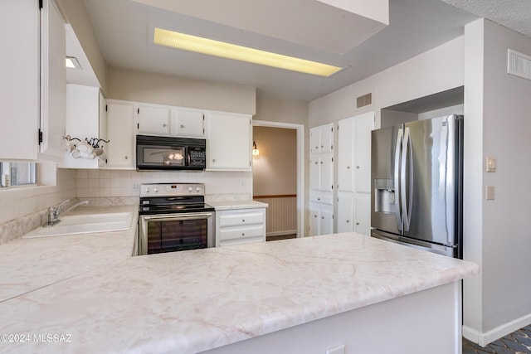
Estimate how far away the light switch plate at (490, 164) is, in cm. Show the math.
Edge pixels: (490, 156), (490, 172)
Physical span: about 12.9 cm
Apparent span = 172 - 156 = 16 px
Focal length: about 260 px
Distance = focal length * physical span / apparent span = 260 * 12.9 / 16 = 209.6 cm
